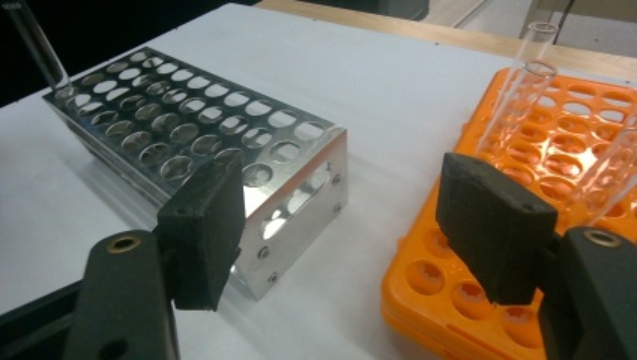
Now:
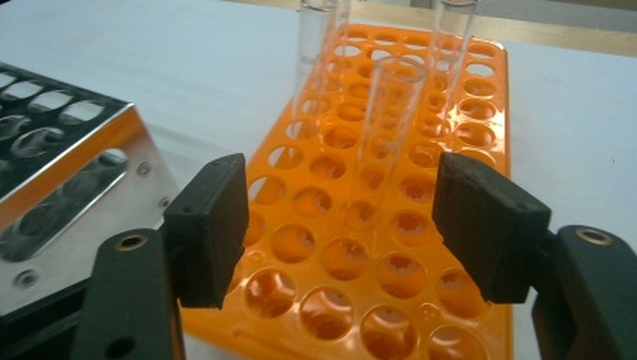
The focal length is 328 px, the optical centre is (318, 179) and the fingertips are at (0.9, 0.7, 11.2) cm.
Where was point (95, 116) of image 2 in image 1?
[321, 134]
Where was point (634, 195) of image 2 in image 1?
out of view
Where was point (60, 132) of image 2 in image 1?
[299, 145]
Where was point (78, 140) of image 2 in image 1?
[314, 153]
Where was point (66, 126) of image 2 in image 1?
[303, 141]
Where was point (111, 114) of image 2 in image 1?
[332, 135]
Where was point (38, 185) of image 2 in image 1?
[290, 184]
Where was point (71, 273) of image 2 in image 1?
[281, 253]
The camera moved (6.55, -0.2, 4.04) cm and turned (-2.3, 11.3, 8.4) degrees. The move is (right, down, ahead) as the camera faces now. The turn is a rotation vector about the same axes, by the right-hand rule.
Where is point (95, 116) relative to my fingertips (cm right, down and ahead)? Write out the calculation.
Match in image 1: (321, 134)
Lens distortion: small
Without the rotation = (321, 134) rotated by (2.3, -11.3, -8.4) degrees = (248, 124)
Parallax in x = 248 - 95 = 153 px
Pixels from centre = 248 - 318 = -70 px
Depth = (focal length × move right - pixels from centre × move ahead) / parallax = (328 × 6.55 - (-70) × 4.04) / 153 = (2148.4 - (-282.8)) / 153 = 2431.2 / 153 = 15.9 cm
Right of the camera = (x - centre x) × depth / focal length = (95 - 318) × 15.9 / 328 = -10.8 cm
Down from the camera = (y - centre y) × depth / focal length = (116 - 179) × 15.9 / 328 = -3.1 cm
From the fingertips = (right, down, depth) - fingertips = (-10.8, -3.1, 15.9) - (0.9, 0.7, 11.2) = (-11.7, -3.8, 4.7) cm
Between the fingers? no
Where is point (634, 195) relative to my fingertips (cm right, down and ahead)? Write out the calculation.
Match in image 1: out of view, so can't triangulate
Depth by eye ≈ 20.4 cm
Right of the camera ≈ 19.9 cm
Down from the camera ≈ 1.0 cm
From the fingertips = (right, down, depth) - fingertips = (19.9, 1.0, 20.4) - (0.9, 0.7, 11.2) = (19.0, 0.3, 9.2) cm
Between the fingers? no
